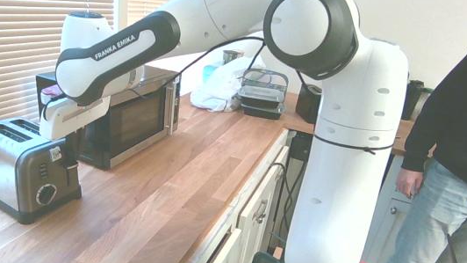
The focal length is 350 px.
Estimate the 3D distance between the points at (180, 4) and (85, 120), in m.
0.40
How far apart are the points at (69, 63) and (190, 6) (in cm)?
22.6
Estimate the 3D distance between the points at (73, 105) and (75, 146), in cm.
12.8
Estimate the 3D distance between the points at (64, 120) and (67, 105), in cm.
3.3
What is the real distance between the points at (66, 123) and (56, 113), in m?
0.04
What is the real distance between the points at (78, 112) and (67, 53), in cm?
20.0
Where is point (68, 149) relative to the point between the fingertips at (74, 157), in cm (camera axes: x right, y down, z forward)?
-0.5, -1.7, -2.2
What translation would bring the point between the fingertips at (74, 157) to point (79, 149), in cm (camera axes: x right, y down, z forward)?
1.8, -1.9, -1.4
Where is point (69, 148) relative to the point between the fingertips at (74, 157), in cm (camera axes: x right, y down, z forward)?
-0.1, -2.1, -2.8
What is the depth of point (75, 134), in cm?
81.0
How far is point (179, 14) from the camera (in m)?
0.52
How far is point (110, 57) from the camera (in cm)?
56.1
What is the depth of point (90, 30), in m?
0.67
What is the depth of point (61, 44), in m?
0.69
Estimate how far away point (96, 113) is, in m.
0.84
